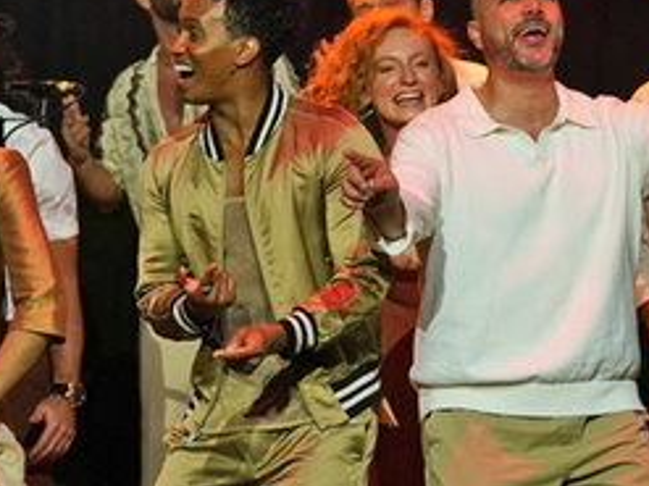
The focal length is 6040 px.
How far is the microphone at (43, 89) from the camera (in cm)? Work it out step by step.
Edge pixels: (3, 85), (85, 89)
True span parallel to the image plane ~ 26.9 cm
Span in pixels = sqrt((85 - 3)**2 + (89 - 85)**2) = 82 px
Depth = focal length * true span / span in pixels = 6040 * 26.9 / 82 = 1981.4 cm
